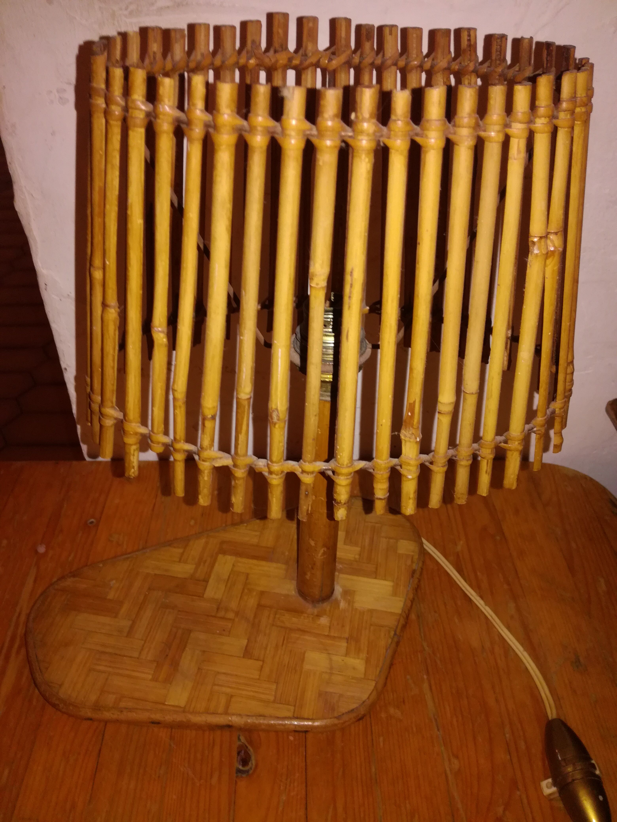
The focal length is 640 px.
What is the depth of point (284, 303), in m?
0.287
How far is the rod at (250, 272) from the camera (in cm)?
29.2
